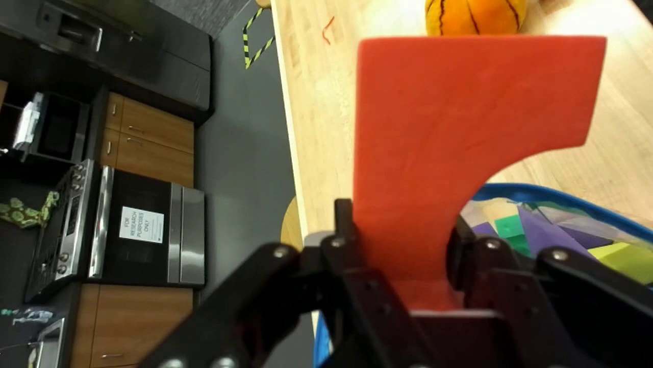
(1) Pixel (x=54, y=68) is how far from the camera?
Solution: 2.29 m
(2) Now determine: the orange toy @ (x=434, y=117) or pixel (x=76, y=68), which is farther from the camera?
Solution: pixel (x=76, y=68)
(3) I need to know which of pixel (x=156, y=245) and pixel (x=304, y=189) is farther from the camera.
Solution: pixel (x=156, y=245)
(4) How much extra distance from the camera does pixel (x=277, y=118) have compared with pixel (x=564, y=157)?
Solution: 1.75 m
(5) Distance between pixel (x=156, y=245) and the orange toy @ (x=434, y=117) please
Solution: 2.38 m
